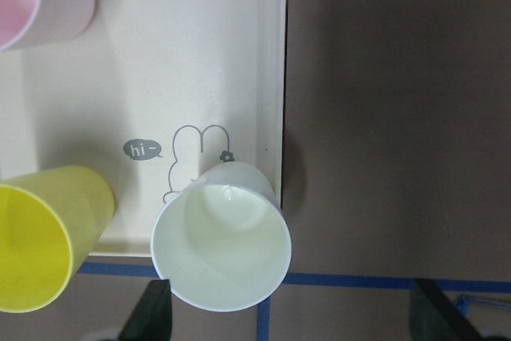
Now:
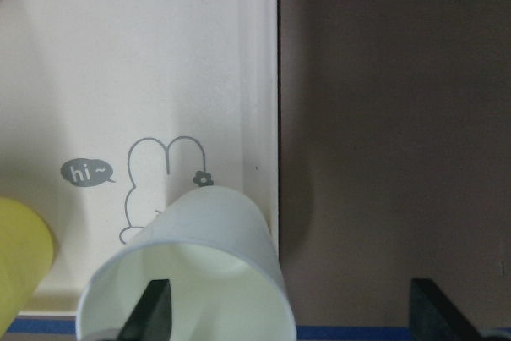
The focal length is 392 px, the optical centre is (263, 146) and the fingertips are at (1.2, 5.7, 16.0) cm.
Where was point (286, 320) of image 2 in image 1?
[287, 247]
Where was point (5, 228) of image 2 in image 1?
[91, 186]
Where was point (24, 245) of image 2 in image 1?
[102, 199]
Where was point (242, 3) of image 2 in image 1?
[260, 34]
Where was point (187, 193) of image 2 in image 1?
[215, 166]
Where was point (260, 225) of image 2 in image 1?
[268, 190]
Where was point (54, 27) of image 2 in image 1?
[126, 46]
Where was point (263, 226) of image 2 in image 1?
[270, 191]
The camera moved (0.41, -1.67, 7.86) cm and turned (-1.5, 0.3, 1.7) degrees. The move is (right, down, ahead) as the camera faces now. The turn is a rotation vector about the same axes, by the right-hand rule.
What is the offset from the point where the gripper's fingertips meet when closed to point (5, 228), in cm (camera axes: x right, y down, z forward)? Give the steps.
Match in image 1: (91, 186)
Lens distortion: small
With the camera's turn undone = (91, 186) rotated by (1.5, -0.3, -1.7) degrees = (90, 181)
Parallax in x = 90 - 5 = 85 px
Pixels from centre = 90 - 263 = -173 px
Depth = (focal length × move right - pixels from centre × move ahead) / parallax = (392 × 0.41 - (-173) × 7.86) / 85 = (160.72 - (-1359.78)) / 85 = 1520.5 / 85 = 17.9 cm
Right of the camera = (x - centre x) × depth / focal length = (5 - 263) × 17.9 / 392 = -11.8 cm
Down from the camera = (y - centre y) × depth / focal length = (228 - 146) × 17.9 / 392 = 3.7 cm
Offset = (right, down, depth) - fingertips = (-11.8, 3.7, 17.9) - (1.2, 5.7, 16.0) = (-13.0, -2.0, 1.9) cm
Would closing now pinch that exact spot? no
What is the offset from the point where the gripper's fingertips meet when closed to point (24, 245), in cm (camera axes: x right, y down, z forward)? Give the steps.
Match in image 1: (102, 199)
Lens distortion: small
With the camera's turn undone = (102, 199) rotated by (1.5, -0.3, -1.7) degrees = (102, 193)
Parallax in x = 102 - 24 = 78 px
Pixels from centre = 102 - 263 = -161 px
Depth = (focal length × move right - pixels from centre × move ahead) / parallax = (392 × 0.41 - (-161) × 7.86) / 78 = (160.72 - (-1265.46)) / 78 = 1426.18 / 78 = 18.3 cm
Right of the camera = (x - centre x) × depth / focal length = (24 - 263) × 18.3 / 392 = -11.2 cm
Down from the camera = (y - centre y) × depth / focal length = (245 - 146) × 18.3 / 392 = 4.6 cm
Offset = (right, down, depth) - fingertips = (-11.2, 4.6, 18.3) - (1.2, 5.7, 16.0) = (-12.4, -1.1, 2.3) cm
Would closing now pinch that exact spot? no
